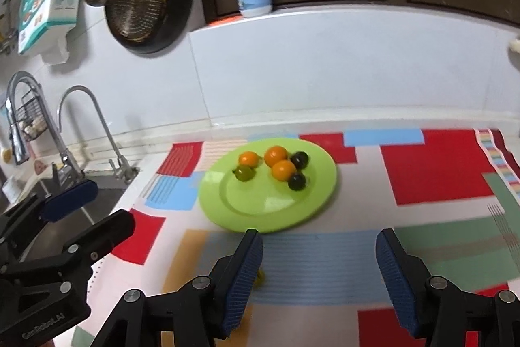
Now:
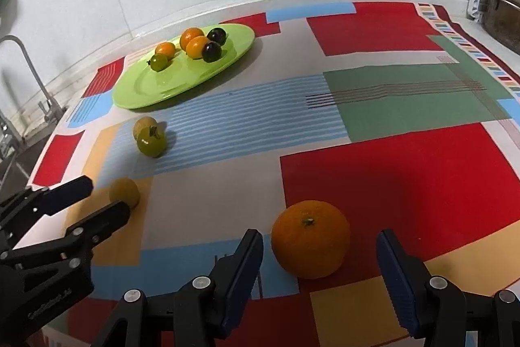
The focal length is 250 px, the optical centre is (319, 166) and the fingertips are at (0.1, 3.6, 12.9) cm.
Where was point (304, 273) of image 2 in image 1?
out of view
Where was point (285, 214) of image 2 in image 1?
out of view
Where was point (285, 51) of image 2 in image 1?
[362, 191]
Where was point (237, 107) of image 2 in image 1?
[323, 255]
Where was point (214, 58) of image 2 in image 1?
[299, 187]
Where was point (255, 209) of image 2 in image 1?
out of view
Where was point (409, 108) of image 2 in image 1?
[455, 272]
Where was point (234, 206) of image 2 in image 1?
[321, 344]
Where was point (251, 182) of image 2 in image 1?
[334, 328]
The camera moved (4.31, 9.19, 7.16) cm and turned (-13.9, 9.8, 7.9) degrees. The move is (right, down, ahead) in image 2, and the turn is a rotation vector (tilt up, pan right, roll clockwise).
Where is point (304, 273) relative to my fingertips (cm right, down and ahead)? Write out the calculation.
Same point in image 1: out of view, so can't triangulate
Depth ≈ 11.4 cm
Right of the camera ≈ -0.7 cm
Down from the camera ≈ 5.2 cm
Offset = (right, down, depth) − fingertips = (-0.7, 5.2, 11.4) − (0.1, 3.6, 12.9) = (-0.8, 1.6, -1.5) cm
Is that point where the fingertips would close? maybe
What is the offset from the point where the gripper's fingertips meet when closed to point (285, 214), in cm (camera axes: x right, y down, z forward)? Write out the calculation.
Same point in image 1: out of view, so can't triangulate
Depth ≈ 12.1 cm
Right of the camera = (x − centre x) × depth ÷ focal length = (285 − 319) × 12.1 ÷ 250 = -1.6 cm
Down from the camera = (y − centre y) × depth ÷ focal length = (214 − 166) × 12.1 ÷ 250 = 2.3 cm
Offset = (right, down, depth) − fingertips = (-1.6, 2.3, 12.1) − (0.1, 3.6, 12.9) = (-1.7, -1.3, -0.8) cm
Is that point where the fingertips would close? maybe
